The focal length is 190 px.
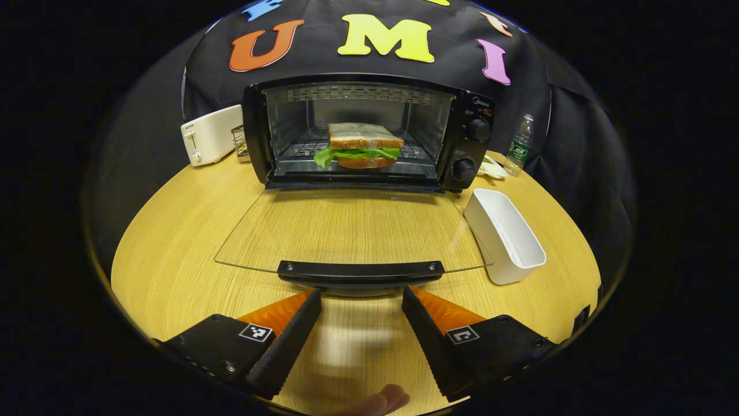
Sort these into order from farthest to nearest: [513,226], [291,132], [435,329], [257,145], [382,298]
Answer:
[291,132]
[257,145]
[513,226]
[382,298]
[435,329]

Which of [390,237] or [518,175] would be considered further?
[518,175]

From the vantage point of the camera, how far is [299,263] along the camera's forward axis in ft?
0.44

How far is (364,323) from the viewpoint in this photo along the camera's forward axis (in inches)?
5.18

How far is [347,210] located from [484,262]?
0.623 feet

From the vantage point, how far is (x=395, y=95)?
224 millimetres

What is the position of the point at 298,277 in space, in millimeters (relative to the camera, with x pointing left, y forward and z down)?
(55, 133, 60)

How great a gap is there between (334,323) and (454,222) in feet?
0.66

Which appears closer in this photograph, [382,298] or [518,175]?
[382,298]

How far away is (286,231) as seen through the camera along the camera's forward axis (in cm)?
21.0

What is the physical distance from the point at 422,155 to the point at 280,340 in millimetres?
301

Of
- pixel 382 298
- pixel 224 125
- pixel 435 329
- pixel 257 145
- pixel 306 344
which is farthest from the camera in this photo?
pixel 224 125

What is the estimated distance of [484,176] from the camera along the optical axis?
33.9 cm

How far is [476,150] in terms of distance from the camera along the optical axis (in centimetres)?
20.5

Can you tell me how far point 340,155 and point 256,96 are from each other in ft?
0.48

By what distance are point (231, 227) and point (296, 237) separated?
0.10 m

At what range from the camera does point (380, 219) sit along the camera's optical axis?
23.4 centimetres

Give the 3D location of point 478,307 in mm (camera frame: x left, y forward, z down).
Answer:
(-113, 137, 109)

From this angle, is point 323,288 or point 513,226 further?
point 513,226

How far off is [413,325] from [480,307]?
0.09 meters

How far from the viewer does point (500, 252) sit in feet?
0.47

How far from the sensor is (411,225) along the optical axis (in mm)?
227

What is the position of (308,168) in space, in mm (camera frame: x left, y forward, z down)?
(87, 259, -74)
